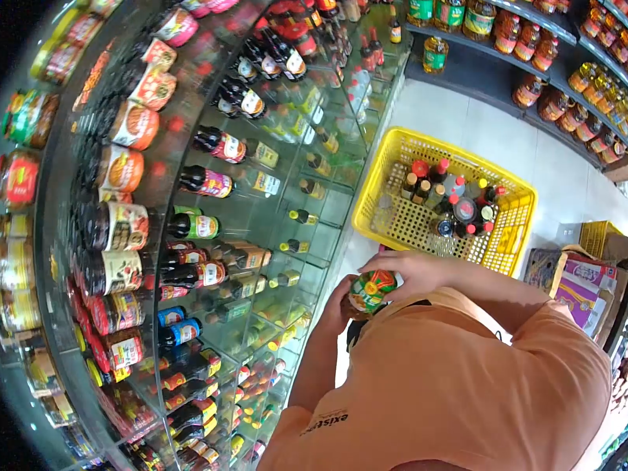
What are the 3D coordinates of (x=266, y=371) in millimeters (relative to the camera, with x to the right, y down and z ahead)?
(-285, 753, 1176)

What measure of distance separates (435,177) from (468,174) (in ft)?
0.557

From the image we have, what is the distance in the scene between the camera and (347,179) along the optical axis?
1.324 m

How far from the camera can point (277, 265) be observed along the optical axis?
1.380 meters

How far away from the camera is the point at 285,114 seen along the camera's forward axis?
0.699 meters

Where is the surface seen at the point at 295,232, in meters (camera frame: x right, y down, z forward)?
(-0.116, -0.017, 1.475)

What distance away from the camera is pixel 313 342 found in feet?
1.586

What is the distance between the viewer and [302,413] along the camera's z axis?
1.220 ft

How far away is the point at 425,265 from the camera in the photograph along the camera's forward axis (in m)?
0.375

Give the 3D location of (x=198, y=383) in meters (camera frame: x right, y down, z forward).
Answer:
(-0.376, 0.448, 0.583)

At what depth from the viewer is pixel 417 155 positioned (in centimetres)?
80.9

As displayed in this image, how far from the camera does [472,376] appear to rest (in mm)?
190

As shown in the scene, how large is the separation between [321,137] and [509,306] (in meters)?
0.896

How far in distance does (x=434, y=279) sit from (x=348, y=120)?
89.2 cm

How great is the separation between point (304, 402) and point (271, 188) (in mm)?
684

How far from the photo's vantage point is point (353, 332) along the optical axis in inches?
31.06
